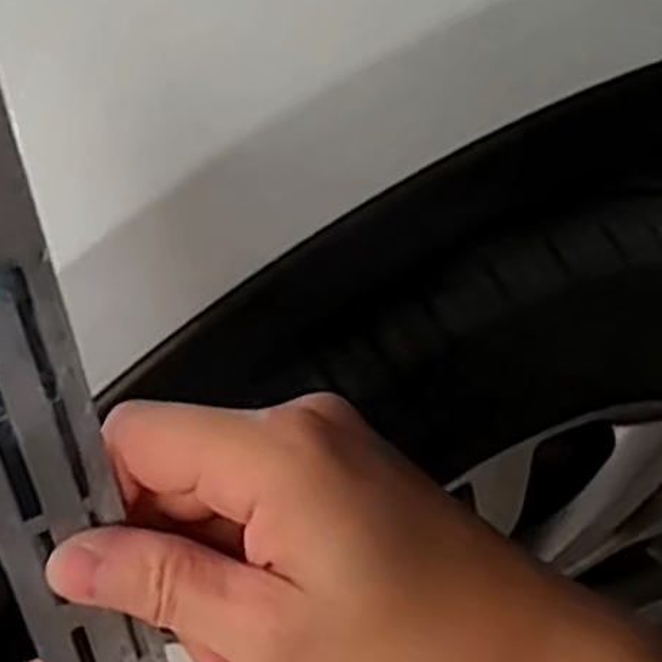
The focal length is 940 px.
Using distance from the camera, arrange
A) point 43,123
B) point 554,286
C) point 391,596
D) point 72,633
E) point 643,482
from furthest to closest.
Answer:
point 643,482, point 43,123, point 554,286, point 72,633, point 391,596

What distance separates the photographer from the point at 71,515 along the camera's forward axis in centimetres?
23.0

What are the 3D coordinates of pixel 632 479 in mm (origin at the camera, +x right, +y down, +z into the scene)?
(207, 102, 680)

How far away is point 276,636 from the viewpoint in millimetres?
216

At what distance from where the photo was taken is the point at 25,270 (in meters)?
0.194

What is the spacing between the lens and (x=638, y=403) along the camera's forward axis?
0.636 metres

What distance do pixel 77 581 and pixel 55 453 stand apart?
34 mm

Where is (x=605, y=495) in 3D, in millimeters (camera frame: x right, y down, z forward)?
(190, 114, 686)

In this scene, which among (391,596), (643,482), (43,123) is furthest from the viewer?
(643,482)

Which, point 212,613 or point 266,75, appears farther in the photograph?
point 266,75

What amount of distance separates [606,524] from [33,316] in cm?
57.3

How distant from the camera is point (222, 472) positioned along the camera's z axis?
0.728 ft

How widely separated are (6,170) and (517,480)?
0.454 m

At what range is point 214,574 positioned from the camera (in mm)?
228

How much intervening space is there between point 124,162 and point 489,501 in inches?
12.71

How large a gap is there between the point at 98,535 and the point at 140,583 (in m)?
0.016

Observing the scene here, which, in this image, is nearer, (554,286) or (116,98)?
(554,286)

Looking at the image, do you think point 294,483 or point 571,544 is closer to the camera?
point 294,483

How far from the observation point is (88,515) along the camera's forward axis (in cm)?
23.3

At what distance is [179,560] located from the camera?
229 millimetres

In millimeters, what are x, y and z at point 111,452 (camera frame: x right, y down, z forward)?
(-53, 29, 229)

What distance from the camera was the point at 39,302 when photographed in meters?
0.199

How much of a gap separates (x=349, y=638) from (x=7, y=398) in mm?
93
